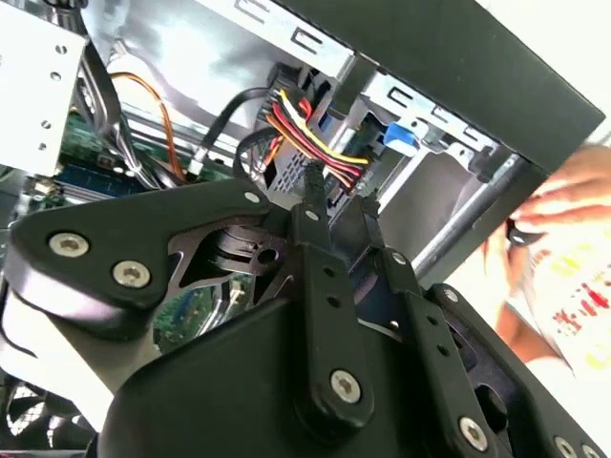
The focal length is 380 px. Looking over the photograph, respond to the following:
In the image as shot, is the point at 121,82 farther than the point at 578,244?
No

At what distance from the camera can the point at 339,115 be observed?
0.158 m

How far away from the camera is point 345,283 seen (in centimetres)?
9.0

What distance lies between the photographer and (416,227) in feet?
0.873

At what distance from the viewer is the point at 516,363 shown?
9.7 centimetres

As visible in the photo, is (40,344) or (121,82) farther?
(121,82)

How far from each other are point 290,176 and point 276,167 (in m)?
0.029

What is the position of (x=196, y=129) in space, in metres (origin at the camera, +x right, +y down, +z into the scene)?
(-0.092, -0.083, 0.322)

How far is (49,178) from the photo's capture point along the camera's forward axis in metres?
0.286

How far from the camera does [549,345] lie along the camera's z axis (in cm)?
64.1

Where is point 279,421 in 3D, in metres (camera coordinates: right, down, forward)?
(-0.004, 0.031, 0.061)

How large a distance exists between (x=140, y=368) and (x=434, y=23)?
14.7 centimetres

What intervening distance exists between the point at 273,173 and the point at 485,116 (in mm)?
141

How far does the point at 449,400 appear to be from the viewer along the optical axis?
0.070 m

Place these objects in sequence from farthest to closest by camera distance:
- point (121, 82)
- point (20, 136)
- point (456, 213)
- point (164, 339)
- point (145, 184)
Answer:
point (164, 339) → point (121, 82) → point (145, 184) → point (456, 213) → point (20, 136)

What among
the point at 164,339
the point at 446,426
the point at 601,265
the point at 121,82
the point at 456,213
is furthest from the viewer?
the point at 601,265

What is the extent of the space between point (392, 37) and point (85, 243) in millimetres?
125

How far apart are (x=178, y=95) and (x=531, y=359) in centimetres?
69.2

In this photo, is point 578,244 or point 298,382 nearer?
point 298,382

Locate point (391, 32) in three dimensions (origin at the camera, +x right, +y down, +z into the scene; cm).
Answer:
(3.2, -7.2, 13.9)

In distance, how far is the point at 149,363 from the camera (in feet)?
0.205

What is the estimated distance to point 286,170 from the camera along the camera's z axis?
246mm

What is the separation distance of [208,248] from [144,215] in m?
0.026
